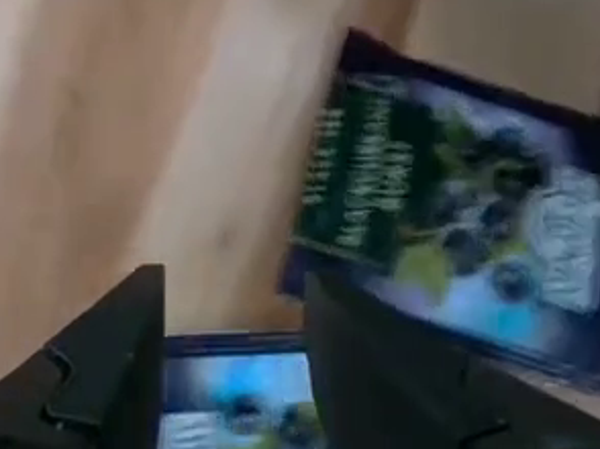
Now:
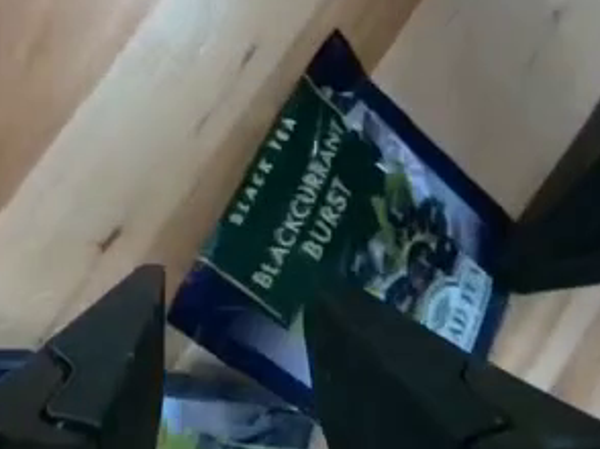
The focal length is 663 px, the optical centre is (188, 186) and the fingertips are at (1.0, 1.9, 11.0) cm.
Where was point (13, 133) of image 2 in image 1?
[129, 180]
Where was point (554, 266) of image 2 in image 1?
out of view
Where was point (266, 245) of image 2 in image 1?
[342, 212]
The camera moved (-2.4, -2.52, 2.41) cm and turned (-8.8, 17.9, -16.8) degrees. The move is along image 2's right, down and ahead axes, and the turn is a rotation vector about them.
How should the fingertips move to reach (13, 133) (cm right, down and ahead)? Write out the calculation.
Match in image 1: (129, 180)
Lens distortion: small
With the camera's turn undone = (129, 180) rotated by (8.8, -17.9, 16.8) degrees = (-72, 22)
Disparity in y = 22 - 133 = -111 px
Pixels from centre = 22 - 186 = -164 px
Depth = (focal length * move down - pixels from centre * move ahead) / disparity = (663 * (-2.52) - (-164) * 2.41) / (-111) = (-1670.76 - (-395.24)) / (-111) = -1275.52 / (-111) = 11.5 cm
Right of the camera = (x - centre x) * depth / focal length = (13 - 188) * 11.5 / 663 = -3.0 cm
Down from the camera = (y - centre y) * depth / focal length = (133 - 186) * 11.5 / 663 = -0.9 cm
Offset = (right, down, depth) - fingertips = (-3.0, -0.9, 11.5) - (1.0, 1.9, 11.0) = (-4.0, -2.8, 0.5) cm
Between the fingers? no
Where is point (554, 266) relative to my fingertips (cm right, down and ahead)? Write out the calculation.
Match in image 1: out of view, so can't triangulate
Depth ~ 13.4 cm
Right of the camera = (x - centre x) * depth / focal length = (554 - 188) * 13.4 / 663 = 7.4 cm
Down from the camera = (y - centre y) * depth / focal length = (266 - 186) * 13.4 / 663 = 1.6 cm
Offset = (right, down, depth) - fingertips = (7.4, 1.6, 13.4) - (1.0, 1.9, 11.0) = (6.4, -0.3, 2.4) cm
Between the fingers? no
